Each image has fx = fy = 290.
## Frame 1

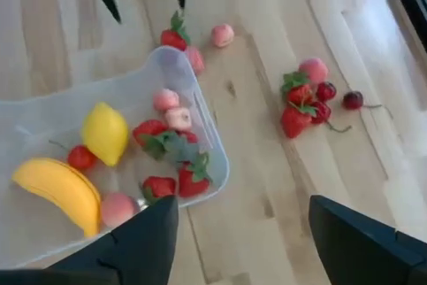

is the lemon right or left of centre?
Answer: left
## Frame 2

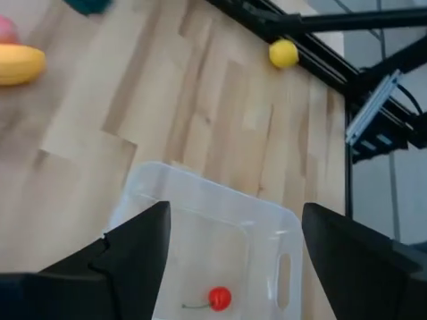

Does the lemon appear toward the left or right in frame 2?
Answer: right
